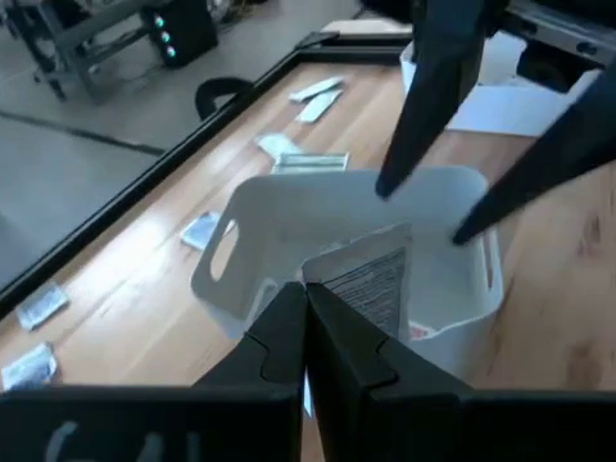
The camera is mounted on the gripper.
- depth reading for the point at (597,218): 35.9 cm
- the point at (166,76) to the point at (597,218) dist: 344.0 cm
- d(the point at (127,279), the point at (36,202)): 240.4 cm
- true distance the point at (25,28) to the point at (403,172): 390.7 cm
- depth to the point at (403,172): 14.5 cm
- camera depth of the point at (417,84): 14.5 cm
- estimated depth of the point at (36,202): 232.9 cm
